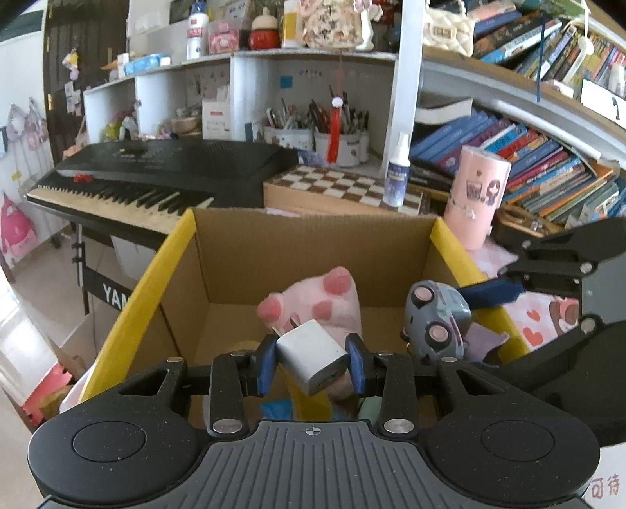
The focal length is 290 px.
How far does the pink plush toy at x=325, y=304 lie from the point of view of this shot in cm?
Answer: 22.1 cm.
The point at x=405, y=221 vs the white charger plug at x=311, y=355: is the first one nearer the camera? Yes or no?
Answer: No.
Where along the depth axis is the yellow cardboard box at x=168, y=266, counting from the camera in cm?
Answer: 19.7 cm.
